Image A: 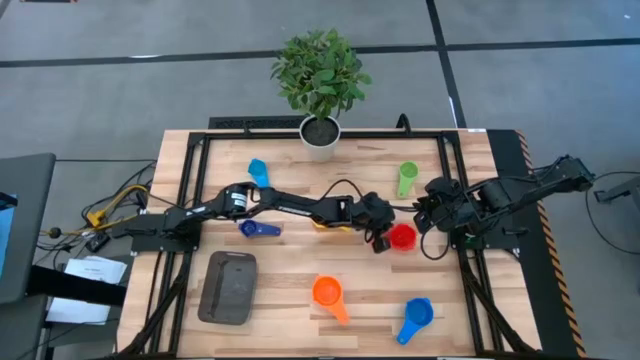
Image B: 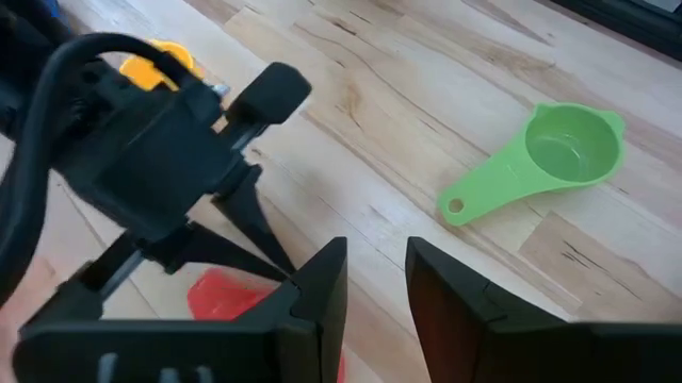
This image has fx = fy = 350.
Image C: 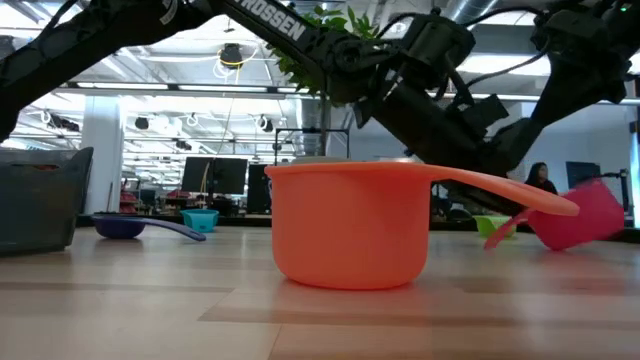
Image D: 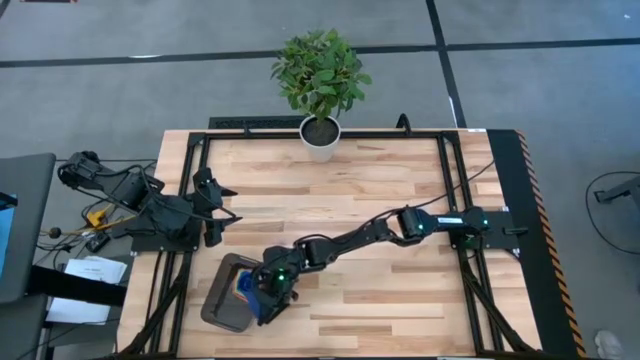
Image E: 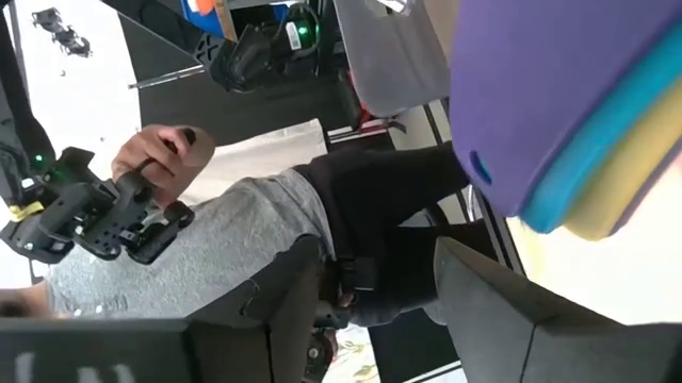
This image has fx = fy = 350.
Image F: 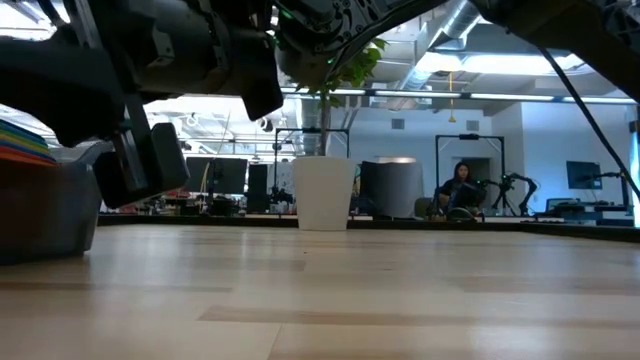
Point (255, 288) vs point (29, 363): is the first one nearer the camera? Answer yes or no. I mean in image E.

no

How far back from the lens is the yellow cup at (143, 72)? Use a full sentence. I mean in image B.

The camera is separated from the yellow cup at (143, 72) by 0.318 meters.

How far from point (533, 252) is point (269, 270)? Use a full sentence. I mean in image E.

The vector from point (269, 270) to point (533, 252) has a length of 0.169 meters.

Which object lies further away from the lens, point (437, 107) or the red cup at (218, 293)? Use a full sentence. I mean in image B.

Looking at point (437, 107) and the red cup at (218, 293), the one further back is point (437, 107).

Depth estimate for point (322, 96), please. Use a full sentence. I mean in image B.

The photo places point (322, 96) at a depth of 0.326 meters.

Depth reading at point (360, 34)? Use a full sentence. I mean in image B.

The z-distance from the camera to point (360, 34) is 0.348 meters.

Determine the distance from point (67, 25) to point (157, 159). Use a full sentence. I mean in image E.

Going straight from point (67, 25) to point (157, 159) covers 3.502 meters.

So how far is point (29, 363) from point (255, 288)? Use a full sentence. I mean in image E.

The distance of point (29, 363) from point (255, 288) is about 0.039 meters.

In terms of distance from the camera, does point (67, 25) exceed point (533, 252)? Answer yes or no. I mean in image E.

yes

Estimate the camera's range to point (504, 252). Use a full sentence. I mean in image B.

The depth at point (504, 252) is 0.254 meters.

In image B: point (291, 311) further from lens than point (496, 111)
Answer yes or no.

no

